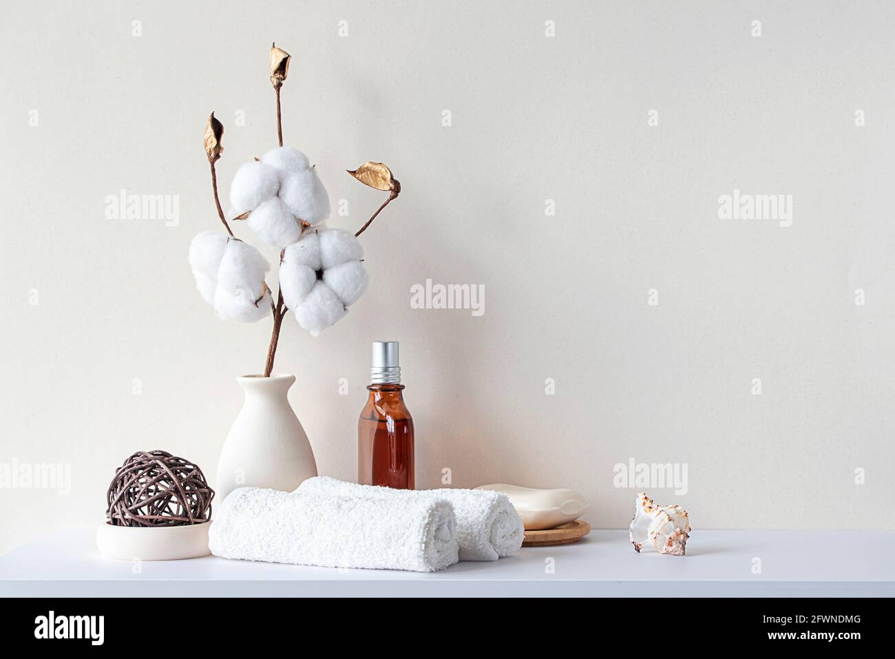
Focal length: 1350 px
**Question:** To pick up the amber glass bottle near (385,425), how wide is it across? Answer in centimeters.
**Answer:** 4.3 cm

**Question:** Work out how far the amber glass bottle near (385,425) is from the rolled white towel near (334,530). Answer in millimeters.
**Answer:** 140 mm

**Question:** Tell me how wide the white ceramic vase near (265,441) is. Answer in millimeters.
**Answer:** 67 mm

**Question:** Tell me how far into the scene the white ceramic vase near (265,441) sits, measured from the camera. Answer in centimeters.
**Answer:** 103.9 cm

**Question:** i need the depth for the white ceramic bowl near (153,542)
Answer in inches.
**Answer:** 37.9 in

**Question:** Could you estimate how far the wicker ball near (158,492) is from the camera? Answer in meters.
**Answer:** 0.969 m

